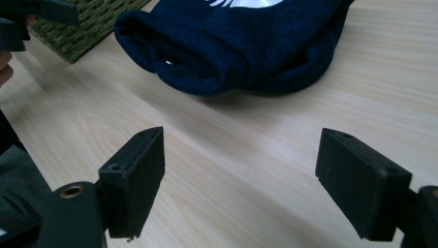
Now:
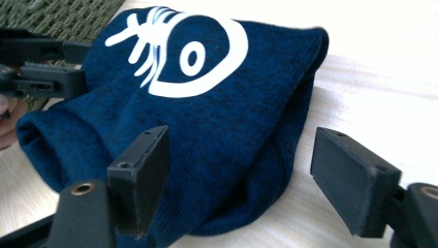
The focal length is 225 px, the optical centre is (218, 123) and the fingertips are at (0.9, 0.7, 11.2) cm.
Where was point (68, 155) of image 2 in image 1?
[173, 30]
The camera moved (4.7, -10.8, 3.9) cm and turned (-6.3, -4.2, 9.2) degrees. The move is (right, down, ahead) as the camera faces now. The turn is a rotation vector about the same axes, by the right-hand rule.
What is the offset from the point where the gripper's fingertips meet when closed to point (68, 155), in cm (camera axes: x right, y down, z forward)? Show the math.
In image 1: (173, 30)
Lens distortion: small
Without the rotation = (173, 30) rotated by (6.3, 4.2, -9.2) degrees = (171, 9)
Parallax in y = 9 - 155 = -146 px
Pixels from centre = 9 - 123 = -114 px
Depth = (focal length * move down - pixels from centre * move ahead) / parallax = (225 * (-10.8) - (-114) * 3.9) / (-146) = (-2430 - (-444.6)) / (-146) = -1985.4 / (-146) = 13.6 cm
Right of the camera = (x - centre x) * depth / focal length = (68 - 218) * 13.6 / 225 = -9.1 cm
Down from the camera = (y - centre y) * depth / focal length = (155 - 123) * 13.6 / 225 = 1.9 cm
Offset = (right, down, depth) - fingertips = (-9.1, 1.9, 13.6) - (0.9, 0.7, 11.2) = (-10.0, 1.2, 2.4) cm
Between the fingers? no
